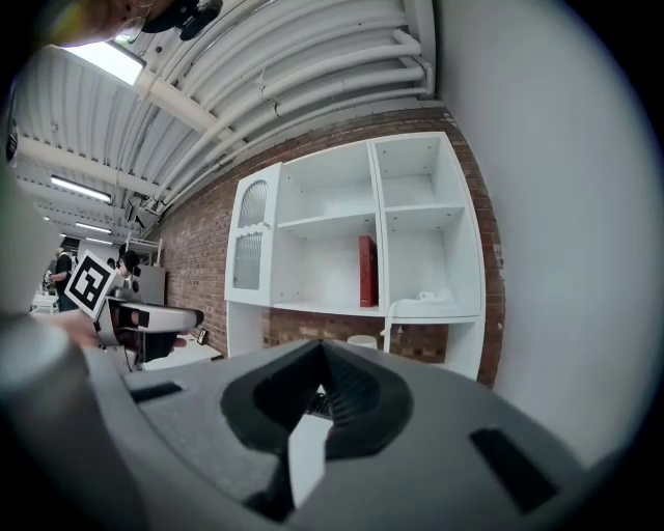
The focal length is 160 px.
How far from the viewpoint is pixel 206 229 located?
135.1cm

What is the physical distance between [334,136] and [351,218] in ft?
2.828

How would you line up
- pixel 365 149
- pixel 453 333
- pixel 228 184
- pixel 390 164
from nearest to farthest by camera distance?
pixel 453 333
pixel 365 149
pixel 390 164
pixel 228 184

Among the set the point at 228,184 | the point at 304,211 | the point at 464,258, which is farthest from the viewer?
the point at 228,184

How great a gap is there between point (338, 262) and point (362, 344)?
1.260 feet

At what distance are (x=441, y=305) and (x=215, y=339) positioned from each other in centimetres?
160.1

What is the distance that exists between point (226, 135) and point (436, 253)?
1823mm

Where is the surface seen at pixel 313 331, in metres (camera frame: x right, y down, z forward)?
(-0.079, 0.355, 0.797)

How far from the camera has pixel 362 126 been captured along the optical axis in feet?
2.874

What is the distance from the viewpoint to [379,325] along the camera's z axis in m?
0.688

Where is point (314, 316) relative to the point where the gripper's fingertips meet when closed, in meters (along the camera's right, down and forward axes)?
(-0.067, 0.223, 0.700)

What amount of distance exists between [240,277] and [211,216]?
121.1 centimetres

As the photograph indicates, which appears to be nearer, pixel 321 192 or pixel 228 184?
pixel 321 192

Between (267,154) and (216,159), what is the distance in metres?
0.636

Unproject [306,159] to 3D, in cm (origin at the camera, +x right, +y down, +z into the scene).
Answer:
(-9.8, -47.0, 61.7)

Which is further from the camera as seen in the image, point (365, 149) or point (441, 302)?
point (365, 149)

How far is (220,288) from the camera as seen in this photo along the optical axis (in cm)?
115.0

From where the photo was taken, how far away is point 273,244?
591mm

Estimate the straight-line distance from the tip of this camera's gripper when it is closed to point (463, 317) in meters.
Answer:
0.462

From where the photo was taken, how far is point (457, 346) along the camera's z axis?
0.436 metres

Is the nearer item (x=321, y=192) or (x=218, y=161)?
(x=321, y=192)

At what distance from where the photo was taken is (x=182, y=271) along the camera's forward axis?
1.496 m

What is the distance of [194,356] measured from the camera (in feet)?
2.900

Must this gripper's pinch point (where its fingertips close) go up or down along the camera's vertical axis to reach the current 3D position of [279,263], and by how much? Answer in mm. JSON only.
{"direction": "up", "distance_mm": 57}

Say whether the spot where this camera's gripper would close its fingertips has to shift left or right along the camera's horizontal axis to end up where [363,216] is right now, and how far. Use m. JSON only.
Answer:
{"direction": "right", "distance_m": 0.126}

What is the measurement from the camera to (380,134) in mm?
823

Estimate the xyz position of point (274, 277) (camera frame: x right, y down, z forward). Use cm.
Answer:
(-20.9, 4.8, 58.6)
